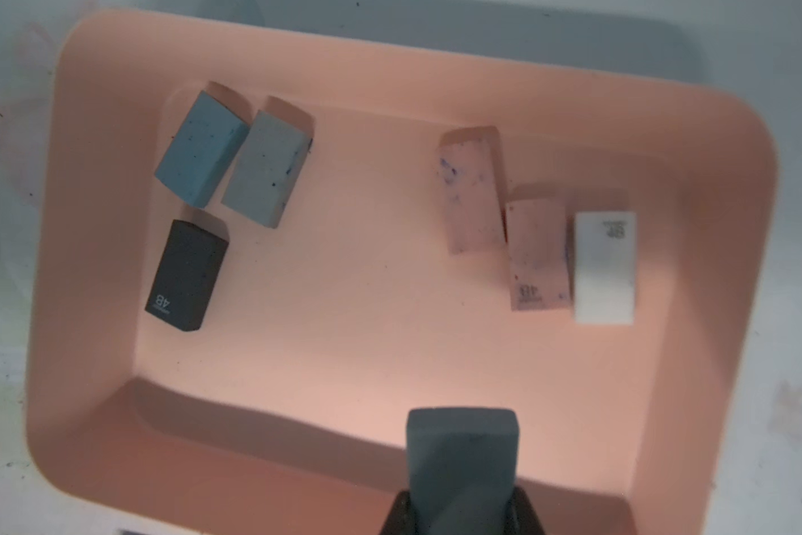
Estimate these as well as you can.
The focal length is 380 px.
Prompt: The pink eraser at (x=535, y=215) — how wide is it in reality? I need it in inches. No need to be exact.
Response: ~1 inch

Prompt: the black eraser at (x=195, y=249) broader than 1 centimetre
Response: yep

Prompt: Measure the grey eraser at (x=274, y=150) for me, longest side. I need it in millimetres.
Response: ~45 millimetres

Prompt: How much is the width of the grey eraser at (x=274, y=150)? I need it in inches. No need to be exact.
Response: ~1 inch

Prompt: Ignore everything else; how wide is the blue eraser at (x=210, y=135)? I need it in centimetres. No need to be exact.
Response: ~3 centimetres

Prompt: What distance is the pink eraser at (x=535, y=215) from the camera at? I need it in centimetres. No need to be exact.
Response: ~17 centimetres

